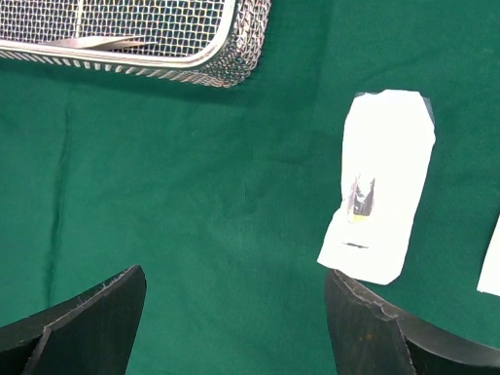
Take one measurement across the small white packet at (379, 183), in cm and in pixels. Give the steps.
True size ≈ 4.8 cm
Edges: (341, 176), (420, 192)
Size in pixels = sqrt((420 - 341)^2 + (192 - 176)^2) = 81 px
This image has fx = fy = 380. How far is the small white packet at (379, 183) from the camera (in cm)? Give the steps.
Depth = focal length * true size / size in pixels = 380 * 4.8 / 81 = 22.5 cm
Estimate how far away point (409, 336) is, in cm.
8.2
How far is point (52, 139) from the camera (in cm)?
34.2
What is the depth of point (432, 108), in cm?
22.4
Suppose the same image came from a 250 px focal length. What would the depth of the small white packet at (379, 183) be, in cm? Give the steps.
Depth = focal length * true size / size in pixels = 250 * 4.8 / 81 = 14.8 cm
